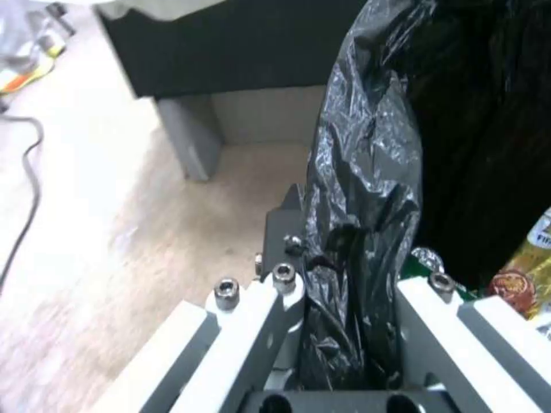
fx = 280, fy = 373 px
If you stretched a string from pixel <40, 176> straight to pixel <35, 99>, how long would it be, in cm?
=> 47.1
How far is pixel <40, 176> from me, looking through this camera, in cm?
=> 79.1
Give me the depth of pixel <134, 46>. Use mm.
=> 468
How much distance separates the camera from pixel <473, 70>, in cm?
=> 15.9
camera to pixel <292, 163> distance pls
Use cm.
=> 60.3
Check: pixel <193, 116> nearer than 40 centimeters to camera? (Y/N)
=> N
